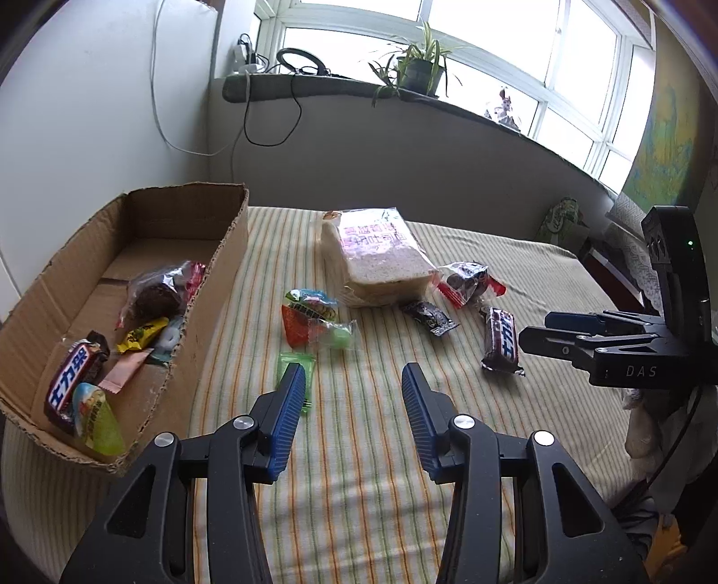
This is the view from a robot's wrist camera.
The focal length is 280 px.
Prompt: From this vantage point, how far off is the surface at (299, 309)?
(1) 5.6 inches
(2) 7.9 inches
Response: 2

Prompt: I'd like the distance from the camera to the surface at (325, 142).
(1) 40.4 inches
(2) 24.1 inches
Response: 2

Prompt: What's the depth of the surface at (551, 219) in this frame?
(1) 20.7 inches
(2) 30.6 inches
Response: 2

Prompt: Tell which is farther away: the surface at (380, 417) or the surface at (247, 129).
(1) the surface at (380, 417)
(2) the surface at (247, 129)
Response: 2

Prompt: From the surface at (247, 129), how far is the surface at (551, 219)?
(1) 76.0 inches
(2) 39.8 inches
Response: 2

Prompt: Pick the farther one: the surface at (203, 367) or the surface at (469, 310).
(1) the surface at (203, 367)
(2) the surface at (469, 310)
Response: 2

